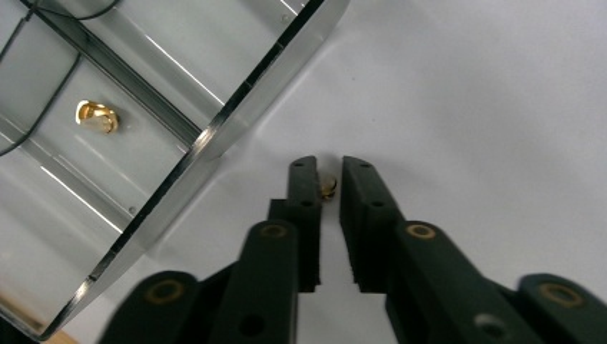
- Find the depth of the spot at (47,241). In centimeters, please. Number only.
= 12.4
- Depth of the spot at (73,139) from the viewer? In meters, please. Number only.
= 0.113
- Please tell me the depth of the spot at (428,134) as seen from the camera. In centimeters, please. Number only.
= 10.6
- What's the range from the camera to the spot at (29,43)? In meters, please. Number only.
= 0.107
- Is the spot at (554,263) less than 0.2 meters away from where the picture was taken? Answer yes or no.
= Yes.
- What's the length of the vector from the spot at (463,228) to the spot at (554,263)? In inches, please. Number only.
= 1.4
